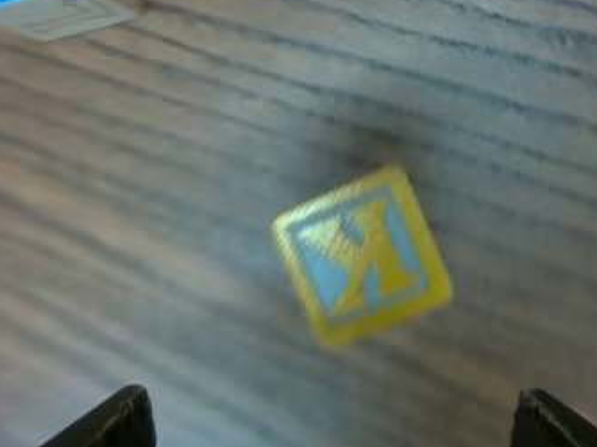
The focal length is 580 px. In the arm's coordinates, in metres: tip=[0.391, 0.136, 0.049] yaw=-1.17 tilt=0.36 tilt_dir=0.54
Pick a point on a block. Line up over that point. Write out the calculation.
Block: at (353, 236)
Going straight down, the gripper lands at: (339, 329)
Offset right in the image ≈ 0.003 m
Offset up in the image ≈ 0.024 m
Image right, in the arm's axes = (cos(yaw), sin(yaw)) = (cos(-1.17), sin(-1.17)) = (0.390, -0.921)
Image up, in the arm's axes = (-sin(yaw), cos(yaw)) = (0.921, 0.390)
Move = offset right × image right + offset up × image up = 0.003 × (0.390, -0.921) + 0.024 × (0.921, 0.390) = (0.023, 0.007) m
Target = tip + move = (0.391, 0.136) + (0.023, 0.007) = (0.414, 0.143) m
Distance to move = √(0.023² + 0.007²) = 0.024 m
Already lined up (within 0.02 m)? 0.024 ≥ 0.02, so no
